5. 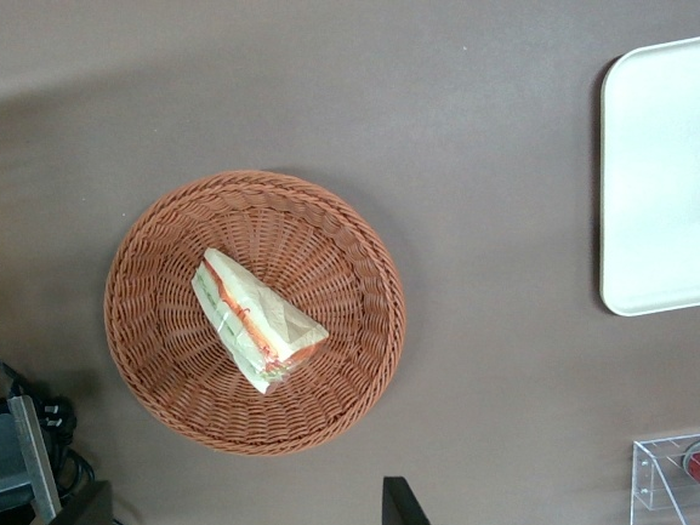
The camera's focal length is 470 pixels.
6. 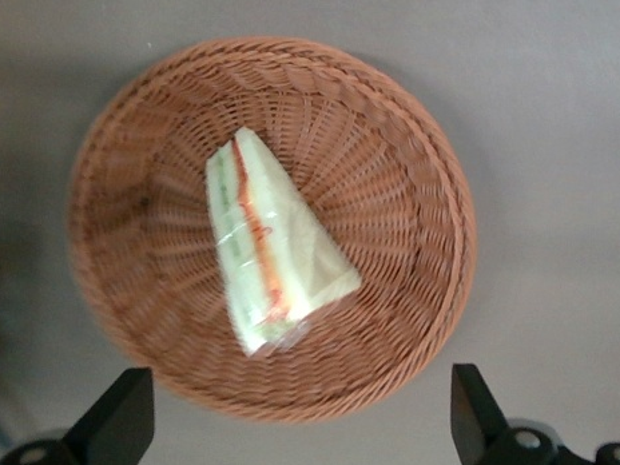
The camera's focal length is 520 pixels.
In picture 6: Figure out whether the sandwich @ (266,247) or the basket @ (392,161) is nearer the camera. Going with the sandwich.
